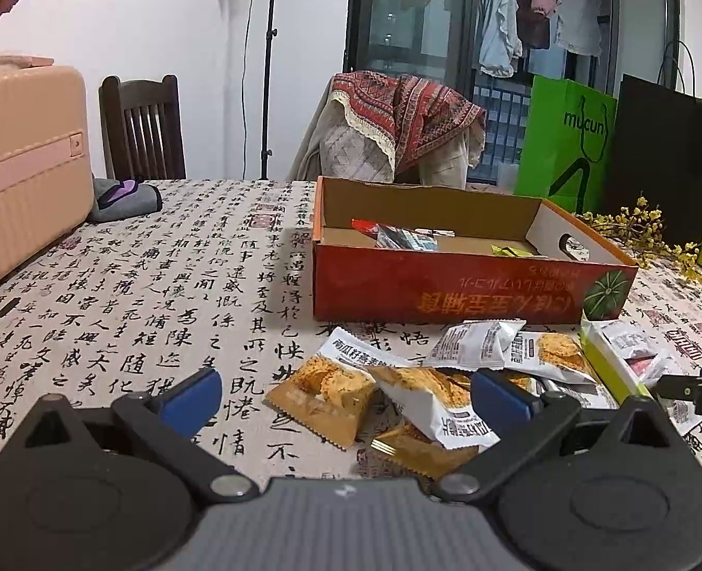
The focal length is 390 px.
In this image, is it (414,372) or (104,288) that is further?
(104,288)

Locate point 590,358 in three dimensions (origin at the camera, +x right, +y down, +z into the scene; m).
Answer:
(0.192, 0.059, 0.268)

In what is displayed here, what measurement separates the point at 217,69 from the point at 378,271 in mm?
1667

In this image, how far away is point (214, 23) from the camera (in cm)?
135.3

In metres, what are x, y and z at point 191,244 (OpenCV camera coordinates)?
(-0.192, -0.049, 0.444)

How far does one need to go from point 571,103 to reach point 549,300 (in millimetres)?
445

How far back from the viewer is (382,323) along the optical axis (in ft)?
1.089

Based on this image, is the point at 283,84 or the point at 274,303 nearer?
the point at 274,303

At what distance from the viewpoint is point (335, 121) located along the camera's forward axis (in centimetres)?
118.2

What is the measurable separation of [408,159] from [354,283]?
3.206ft

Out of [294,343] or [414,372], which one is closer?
[414,372]

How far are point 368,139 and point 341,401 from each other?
104.5 centimetres

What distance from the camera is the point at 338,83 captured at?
1.167 m

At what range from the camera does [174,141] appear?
41.86 inches

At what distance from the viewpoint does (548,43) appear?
8.195 ft

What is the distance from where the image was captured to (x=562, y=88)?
54.5 cm

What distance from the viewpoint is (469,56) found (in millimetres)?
1788

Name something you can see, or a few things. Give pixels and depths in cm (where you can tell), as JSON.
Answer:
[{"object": "pink suitcase", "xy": [0, 173]}, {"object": "red cardboard box", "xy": [454, 288], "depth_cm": 31.5}]
